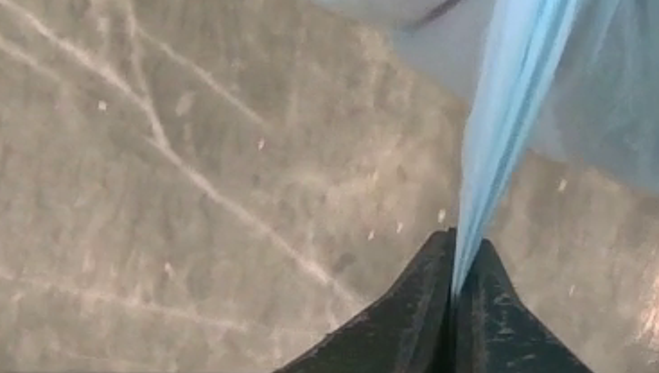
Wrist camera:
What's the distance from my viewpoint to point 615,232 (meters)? Estimated at 0.264 meters.
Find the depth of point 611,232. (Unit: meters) That's 0.265 meters.
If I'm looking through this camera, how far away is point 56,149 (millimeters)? The depth is 299 millimeters.
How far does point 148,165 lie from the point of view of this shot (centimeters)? Roughly 29.4 centimeters from the viewpoint.
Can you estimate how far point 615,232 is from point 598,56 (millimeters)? ~138 millimeters
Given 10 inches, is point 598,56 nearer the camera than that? Yep
